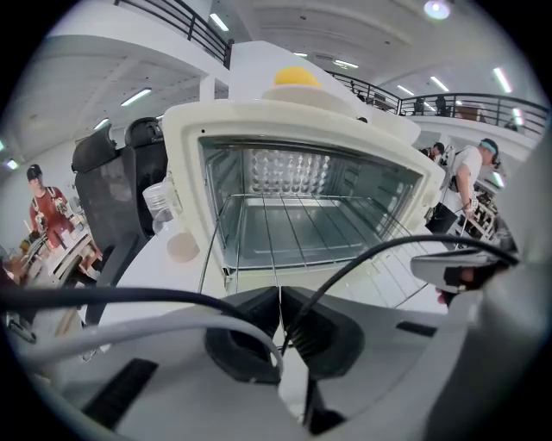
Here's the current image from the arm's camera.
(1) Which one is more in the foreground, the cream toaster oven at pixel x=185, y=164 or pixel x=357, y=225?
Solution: the cream toaster oven at pixel x=185, y=164
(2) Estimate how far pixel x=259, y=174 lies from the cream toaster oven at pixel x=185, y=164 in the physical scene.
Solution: 27.9 centimeters
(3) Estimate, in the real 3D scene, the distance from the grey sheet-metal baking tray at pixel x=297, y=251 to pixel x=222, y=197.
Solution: 15.7 centimeters
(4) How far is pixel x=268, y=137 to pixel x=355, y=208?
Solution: 31.3 centimeters
